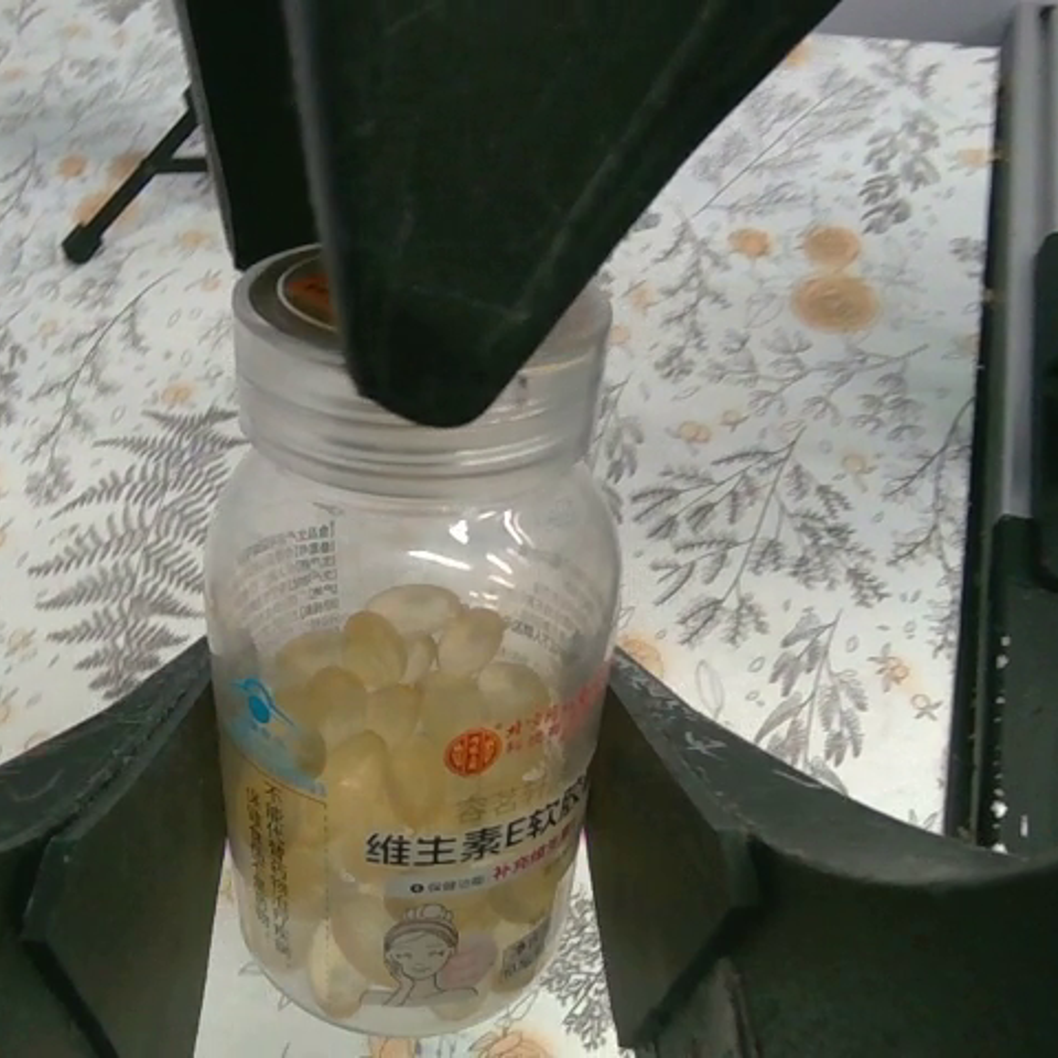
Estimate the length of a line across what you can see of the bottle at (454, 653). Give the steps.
Actual span ≈ 4.5 cm
Opposite edges: (210, 627), (604, 670)
Span in pixels = √((604 - 210)² + (670 - 627)²) = 396 px
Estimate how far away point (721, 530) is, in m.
0.391
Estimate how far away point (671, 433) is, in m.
0.421
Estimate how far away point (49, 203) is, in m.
0.565
